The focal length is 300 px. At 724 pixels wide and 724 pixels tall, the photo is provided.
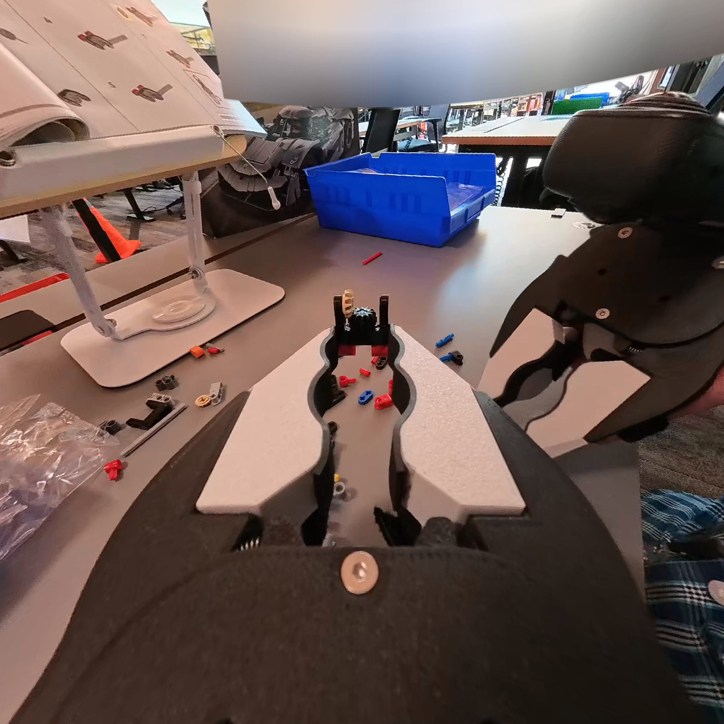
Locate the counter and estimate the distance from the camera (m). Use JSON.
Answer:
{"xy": [411, 274], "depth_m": 0.434}

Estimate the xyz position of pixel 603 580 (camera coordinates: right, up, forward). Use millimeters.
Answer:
(41, -37, 52)

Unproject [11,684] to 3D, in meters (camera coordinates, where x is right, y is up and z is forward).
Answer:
(-0.160, -0.148, 0.139)

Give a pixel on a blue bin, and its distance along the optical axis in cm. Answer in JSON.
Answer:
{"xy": [399, 195], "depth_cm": 47.8}

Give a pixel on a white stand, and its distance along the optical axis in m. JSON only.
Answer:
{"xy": [172, 321], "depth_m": 0.357}

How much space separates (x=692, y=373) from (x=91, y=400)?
0.417 m

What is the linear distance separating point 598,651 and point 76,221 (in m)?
5.490

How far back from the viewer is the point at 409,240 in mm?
522

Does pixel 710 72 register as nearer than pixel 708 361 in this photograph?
No

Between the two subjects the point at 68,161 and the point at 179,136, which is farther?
the point at 179,136

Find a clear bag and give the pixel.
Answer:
(43, 450)

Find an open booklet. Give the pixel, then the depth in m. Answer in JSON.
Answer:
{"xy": [98, 78], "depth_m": 0.265}

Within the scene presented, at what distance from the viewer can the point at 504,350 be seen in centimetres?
19.4

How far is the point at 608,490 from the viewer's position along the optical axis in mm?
189

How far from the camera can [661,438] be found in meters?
1.042

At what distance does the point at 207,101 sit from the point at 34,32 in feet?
0.456

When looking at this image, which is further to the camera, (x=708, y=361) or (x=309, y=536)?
(x=309, y=536)

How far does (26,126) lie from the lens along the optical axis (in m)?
0.191

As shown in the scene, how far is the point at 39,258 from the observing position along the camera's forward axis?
9.455 ft

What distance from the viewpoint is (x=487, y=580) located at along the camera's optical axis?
0.048m

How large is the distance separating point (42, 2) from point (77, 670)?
479 millimetres

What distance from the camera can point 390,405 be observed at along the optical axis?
25.1 cm
